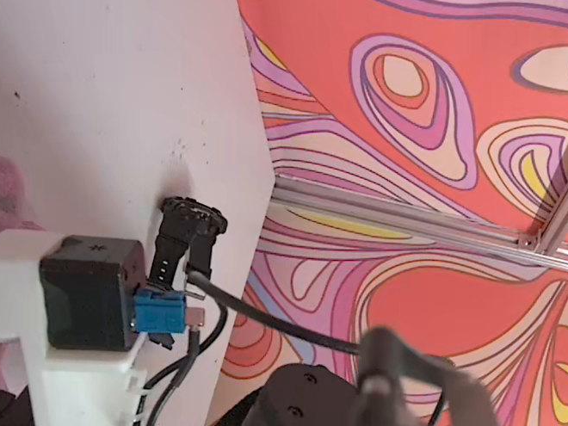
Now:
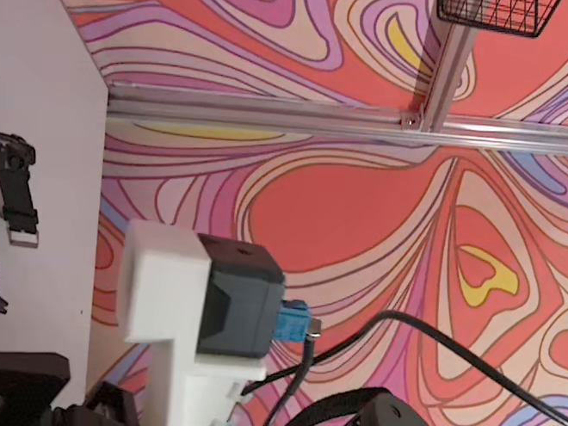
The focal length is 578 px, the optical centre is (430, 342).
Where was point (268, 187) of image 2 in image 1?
[389, 280]
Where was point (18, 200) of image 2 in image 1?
[200, 260]
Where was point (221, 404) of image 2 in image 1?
moved
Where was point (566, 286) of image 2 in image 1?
out of view
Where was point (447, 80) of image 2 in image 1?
out of view
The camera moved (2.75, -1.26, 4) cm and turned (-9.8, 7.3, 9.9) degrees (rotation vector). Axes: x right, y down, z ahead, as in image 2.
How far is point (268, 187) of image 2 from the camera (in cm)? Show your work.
Same point in image 1: (389, 280)
Lens distortion: small, but non-square pixels can throw off triangulation
Depth by eye ≈ 84.2 cm
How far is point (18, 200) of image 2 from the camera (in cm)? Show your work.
Same point in image 1: (200, 260)
Lens distortion: small, but non-square pixels can throw off triangulation
Depth by eye ≈ 48.1 cm
